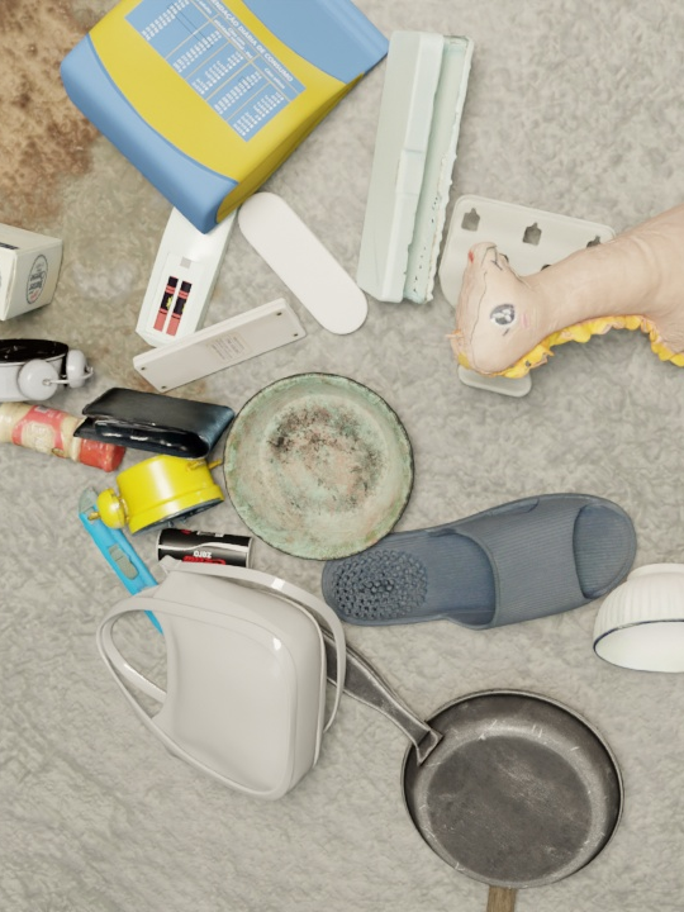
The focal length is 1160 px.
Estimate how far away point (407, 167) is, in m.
0.851
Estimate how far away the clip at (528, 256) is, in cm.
91.0
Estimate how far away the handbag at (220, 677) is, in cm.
99.0
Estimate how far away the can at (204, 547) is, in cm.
99.8
